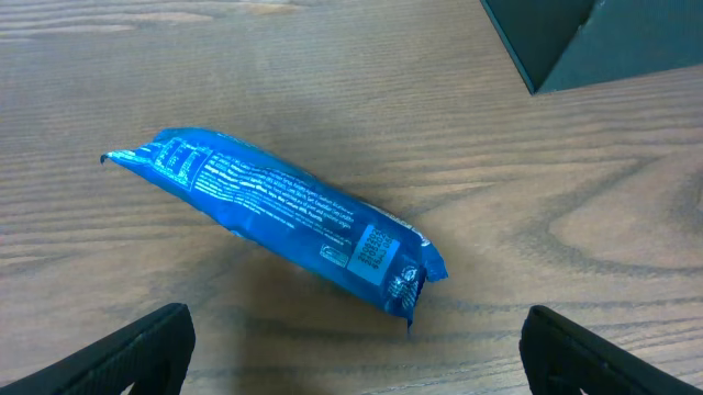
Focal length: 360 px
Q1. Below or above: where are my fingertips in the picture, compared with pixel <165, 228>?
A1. In the picture, the fingertips are below pixel <165, 228>.

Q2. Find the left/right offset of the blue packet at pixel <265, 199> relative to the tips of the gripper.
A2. Around 4.3 centimeters to the left.

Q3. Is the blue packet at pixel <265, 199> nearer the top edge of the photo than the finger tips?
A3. Yes.

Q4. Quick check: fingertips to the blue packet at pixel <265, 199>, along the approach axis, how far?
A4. About 8.6 centimeters along the axis.

